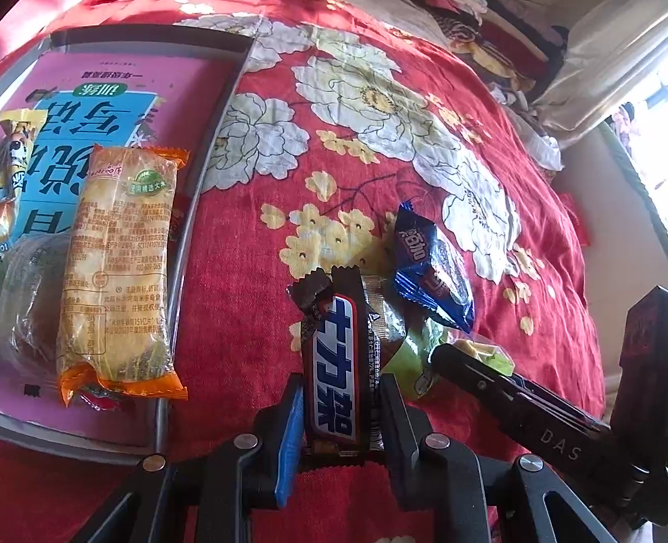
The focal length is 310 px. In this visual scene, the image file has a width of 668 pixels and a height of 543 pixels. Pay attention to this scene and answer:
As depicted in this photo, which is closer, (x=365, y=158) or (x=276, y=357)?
(x=276, y=357)

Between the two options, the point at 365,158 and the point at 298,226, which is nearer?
the point at 298,226

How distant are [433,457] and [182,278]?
0.431 ft

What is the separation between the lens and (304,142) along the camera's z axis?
0.678 ft

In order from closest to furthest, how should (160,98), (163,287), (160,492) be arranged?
(160,492) < (163,287) < (160,98)

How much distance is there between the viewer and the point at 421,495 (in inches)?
2.34

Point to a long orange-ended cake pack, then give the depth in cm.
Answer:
(119, 270), 8.4 cm

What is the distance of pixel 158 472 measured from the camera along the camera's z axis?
58 mm

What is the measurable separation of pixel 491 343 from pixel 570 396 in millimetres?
142

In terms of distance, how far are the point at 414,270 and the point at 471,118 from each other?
344 mm

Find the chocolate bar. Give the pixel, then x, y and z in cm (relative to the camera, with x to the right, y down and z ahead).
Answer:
(334, 371), at (0.0, 3.6, 10.8)

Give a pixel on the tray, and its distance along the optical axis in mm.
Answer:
(187, 185), 153 mm

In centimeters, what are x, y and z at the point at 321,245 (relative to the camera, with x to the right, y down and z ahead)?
(-0.7, -1.5, 17.4)

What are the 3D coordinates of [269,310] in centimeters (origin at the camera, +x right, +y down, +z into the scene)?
(-3.2, 1.9, 14.9)

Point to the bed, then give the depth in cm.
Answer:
(231, 331), 13.9 cm

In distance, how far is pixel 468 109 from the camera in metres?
0.392

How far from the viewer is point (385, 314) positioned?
0.151m

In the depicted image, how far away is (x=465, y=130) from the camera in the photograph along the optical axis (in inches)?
13.44

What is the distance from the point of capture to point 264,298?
0.151m

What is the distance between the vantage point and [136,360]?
0.078m

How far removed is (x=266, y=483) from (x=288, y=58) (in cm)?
33.4
